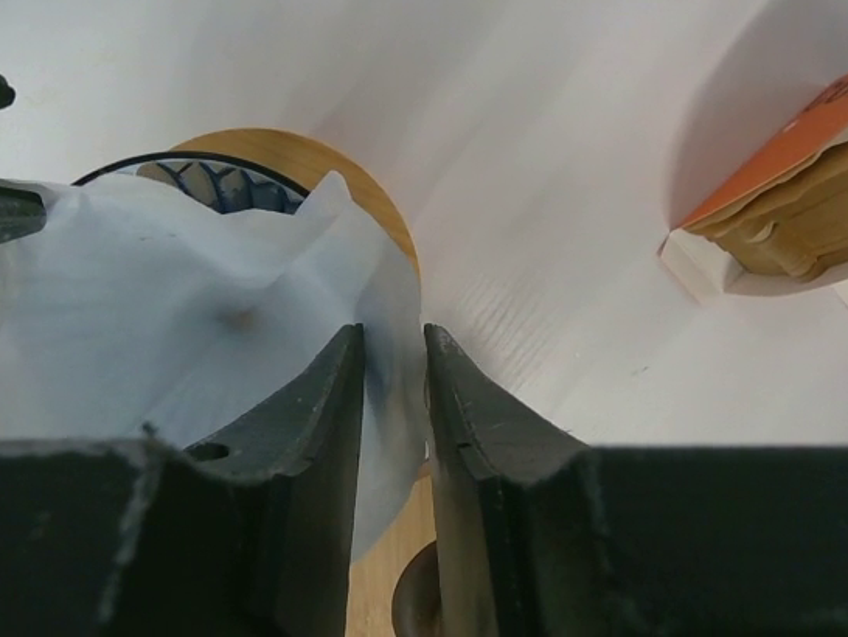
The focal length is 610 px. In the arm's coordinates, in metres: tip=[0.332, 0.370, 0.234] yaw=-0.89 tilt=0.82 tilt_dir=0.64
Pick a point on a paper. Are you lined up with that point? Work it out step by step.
Paper: pixel (157, 309)
Spot straight below the gripper: (392, 336)
Offset right in the picture ≈ -0.064 m
Offset up in the picture ≈ 0.005 m
Picture right, in the arm's axes = (cos(yaw), sin(yaw)) = (cos(-0.89), sin(-0.89)) = (0.629, -0.777)
Picture up, in the arm's axes = (-sin(yaw), cos(yaw)) = (0.777, 0.629)
Move = offset right * picture right + offset up * picture up = -0.064 * (0.629, -0.777) + 0.005 * (0.777, 0.629) = (-0.036, 0.053) m
Target = tip + move = (0.332, 0.370) + (-0.036, 0.053) = (0.296, 0.423) m
Distance to move = sqrt((-0.036)^2 + 0.053^2) = 0.064 m
Lined up (within 0.02 m)? 0.064 >= 0.02, so no
